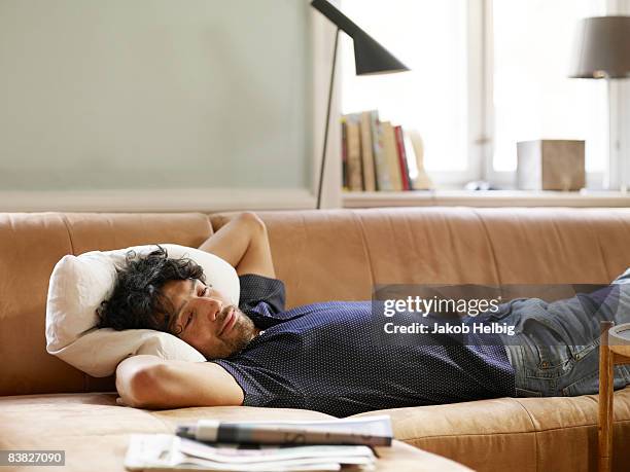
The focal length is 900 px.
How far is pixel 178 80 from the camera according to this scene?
2963 mm

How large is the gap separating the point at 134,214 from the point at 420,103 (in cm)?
155

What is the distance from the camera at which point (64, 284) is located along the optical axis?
6.67ft

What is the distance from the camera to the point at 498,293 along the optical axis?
259 cm

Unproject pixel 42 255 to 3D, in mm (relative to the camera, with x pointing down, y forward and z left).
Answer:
(50, 2303, 698)

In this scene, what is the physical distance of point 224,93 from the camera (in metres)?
3.02

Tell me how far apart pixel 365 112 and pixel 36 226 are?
52.1 inches

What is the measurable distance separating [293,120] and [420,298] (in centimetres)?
100

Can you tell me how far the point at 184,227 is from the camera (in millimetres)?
2502

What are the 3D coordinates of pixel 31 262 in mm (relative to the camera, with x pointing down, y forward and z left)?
(68, 2289, 722)

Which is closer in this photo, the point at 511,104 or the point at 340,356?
the point at 340,356

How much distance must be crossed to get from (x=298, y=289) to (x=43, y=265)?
0.69 m

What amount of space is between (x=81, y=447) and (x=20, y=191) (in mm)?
1430

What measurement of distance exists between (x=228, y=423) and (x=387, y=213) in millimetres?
1410

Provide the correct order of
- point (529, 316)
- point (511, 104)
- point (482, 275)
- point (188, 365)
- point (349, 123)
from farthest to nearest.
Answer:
point (511, 104) → point (349, 123) → point (482, 275) → point (529, 316) → point (188, 365)

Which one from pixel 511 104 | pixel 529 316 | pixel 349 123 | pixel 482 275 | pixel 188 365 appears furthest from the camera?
pixel 511 104

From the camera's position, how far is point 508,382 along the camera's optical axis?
7.06 feet

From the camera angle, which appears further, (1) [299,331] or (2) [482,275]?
(2) [482,275]

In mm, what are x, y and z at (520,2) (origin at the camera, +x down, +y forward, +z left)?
(-972, 3740, -855)

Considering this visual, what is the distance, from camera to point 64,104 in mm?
2834

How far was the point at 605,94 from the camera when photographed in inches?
150

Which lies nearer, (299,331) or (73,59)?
(299,331)

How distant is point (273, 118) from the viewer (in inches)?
122
